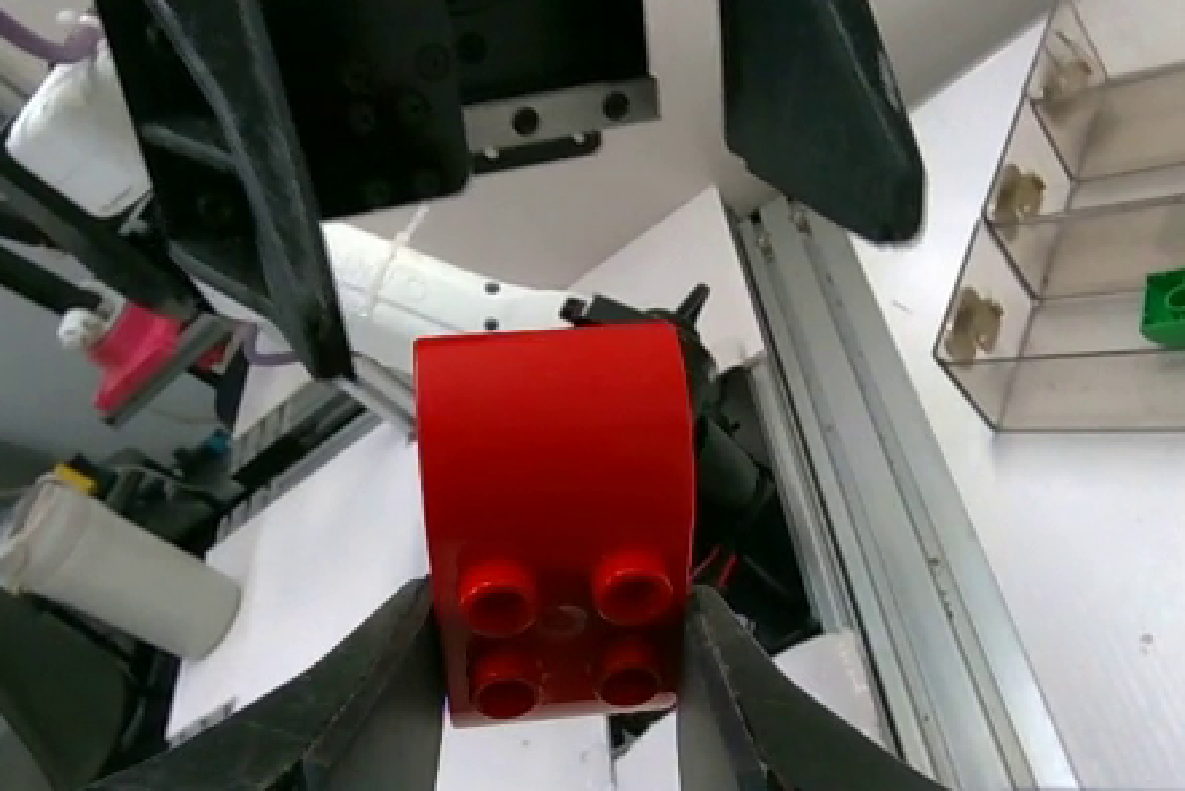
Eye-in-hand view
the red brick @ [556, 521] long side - 5.0 cm
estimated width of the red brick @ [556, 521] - 3.2 cm
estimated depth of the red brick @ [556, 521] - 12.3 cm
